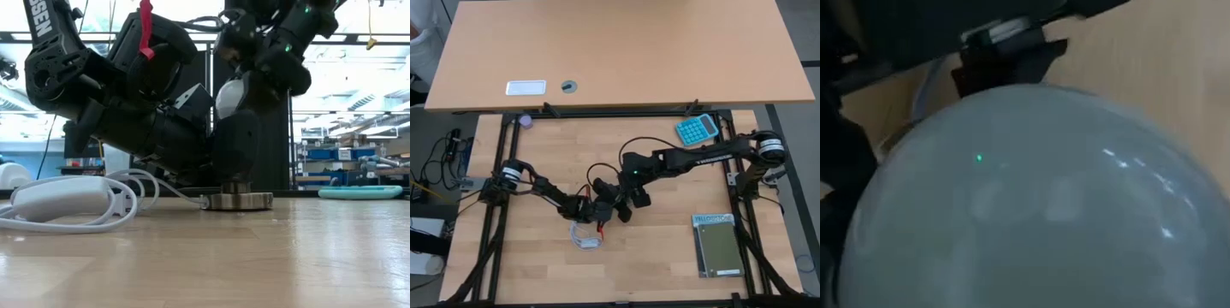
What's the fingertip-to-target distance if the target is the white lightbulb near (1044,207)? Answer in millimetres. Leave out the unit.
50
